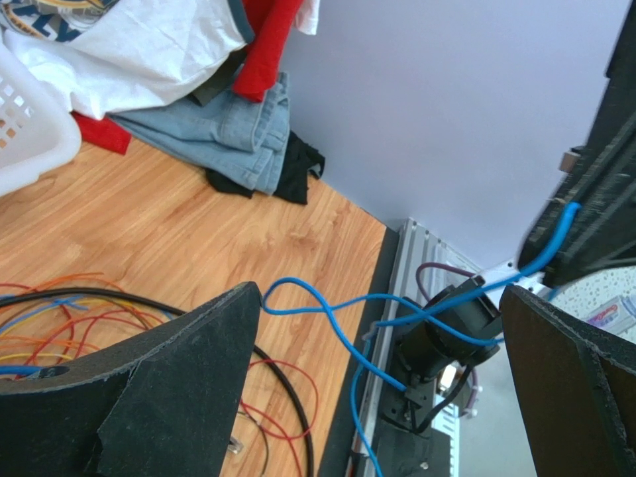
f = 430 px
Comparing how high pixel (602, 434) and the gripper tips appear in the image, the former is lower.
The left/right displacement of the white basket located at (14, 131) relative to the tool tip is 31cm to the left.
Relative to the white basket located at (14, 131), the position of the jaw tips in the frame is lower.
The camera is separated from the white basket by 35cm.
